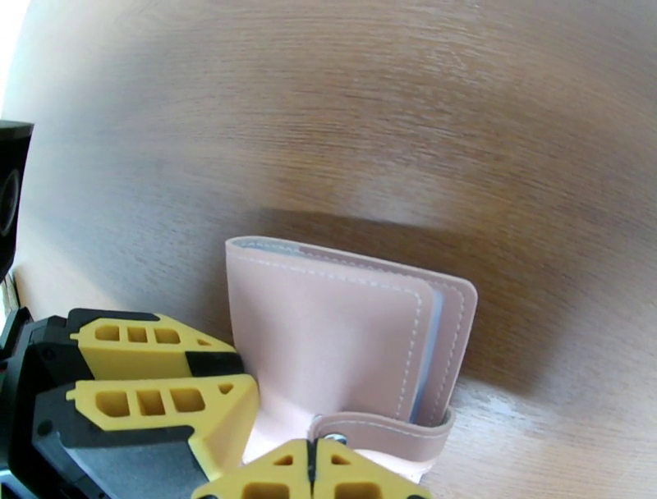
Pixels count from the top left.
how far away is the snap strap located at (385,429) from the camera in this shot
It's roughly 89 mm from the lens.
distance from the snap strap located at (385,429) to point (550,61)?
Just about 116 mm.
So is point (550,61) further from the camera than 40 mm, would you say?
Yes
